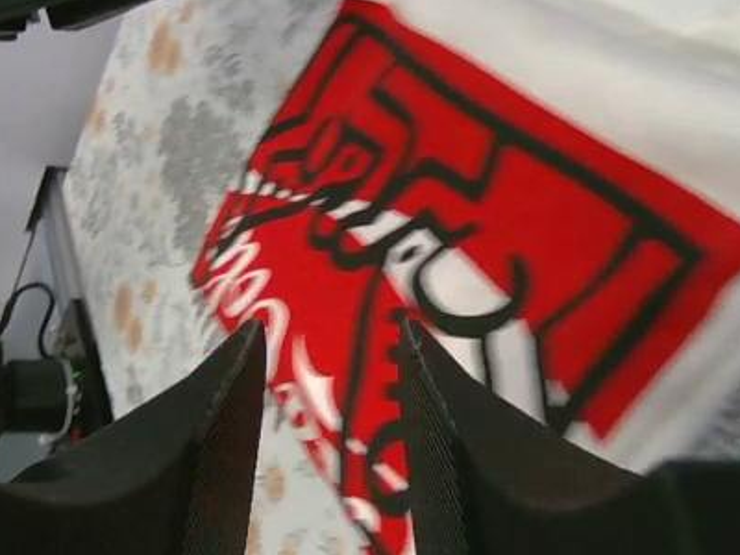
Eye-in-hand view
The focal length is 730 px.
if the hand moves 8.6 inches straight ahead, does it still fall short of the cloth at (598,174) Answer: no
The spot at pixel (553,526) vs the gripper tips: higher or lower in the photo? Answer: lower
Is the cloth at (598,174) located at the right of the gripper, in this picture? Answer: yes
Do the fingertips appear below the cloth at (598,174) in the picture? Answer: yes
